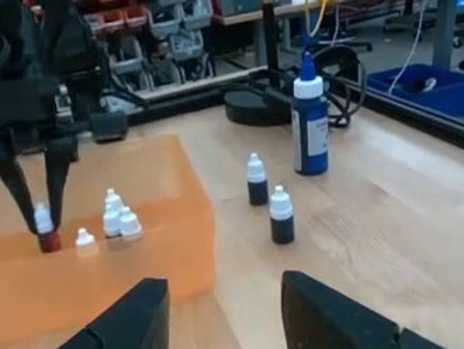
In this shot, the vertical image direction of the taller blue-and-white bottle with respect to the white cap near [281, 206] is up.
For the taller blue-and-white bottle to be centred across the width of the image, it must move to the left.
